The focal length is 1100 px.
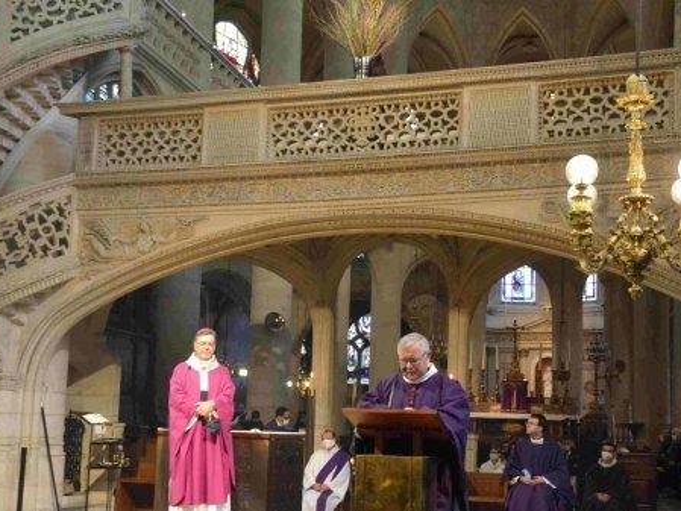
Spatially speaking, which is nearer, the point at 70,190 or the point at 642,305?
the point at 70,190

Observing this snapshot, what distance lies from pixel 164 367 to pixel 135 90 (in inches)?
169

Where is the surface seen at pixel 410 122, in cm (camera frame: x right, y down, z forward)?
(73, -140, 1154)

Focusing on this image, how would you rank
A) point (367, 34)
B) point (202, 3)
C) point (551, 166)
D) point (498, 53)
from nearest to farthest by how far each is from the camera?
point (551, 166) < point (367, 34) < point (202, 3) < point (498, 53)

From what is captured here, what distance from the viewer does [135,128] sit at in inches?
497

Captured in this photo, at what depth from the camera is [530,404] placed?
16672mm

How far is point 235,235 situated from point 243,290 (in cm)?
1470

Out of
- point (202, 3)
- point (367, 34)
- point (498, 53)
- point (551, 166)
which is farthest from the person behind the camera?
point (498, 53)

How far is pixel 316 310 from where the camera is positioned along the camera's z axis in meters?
15.8

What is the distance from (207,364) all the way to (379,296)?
12143 millimetres

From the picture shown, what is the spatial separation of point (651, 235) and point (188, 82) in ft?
35.2

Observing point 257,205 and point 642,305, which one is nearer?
point 257,205

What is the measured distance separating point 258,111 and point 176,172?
44.1 inches

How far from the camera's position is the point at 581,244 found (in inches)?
329

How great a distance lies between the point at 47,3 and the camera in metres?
13.4

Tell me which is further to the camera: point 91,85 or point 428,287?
point 428,287

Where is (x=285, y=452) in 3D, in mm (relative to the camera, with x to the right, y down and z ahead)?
(-565, 2043, 11457)

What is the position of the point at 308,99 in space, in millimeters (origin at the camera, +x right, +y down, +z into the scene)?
(-341, -1673, 11836)

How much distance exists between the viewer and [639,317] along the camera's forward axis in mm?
21963

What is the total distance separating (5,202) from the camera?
12371mm

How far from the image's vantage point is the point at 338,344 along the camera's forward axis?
19.1m

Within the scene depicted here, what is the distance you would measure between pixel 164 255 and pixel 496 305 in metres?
23.4

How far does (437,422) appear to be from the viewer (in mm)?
5477
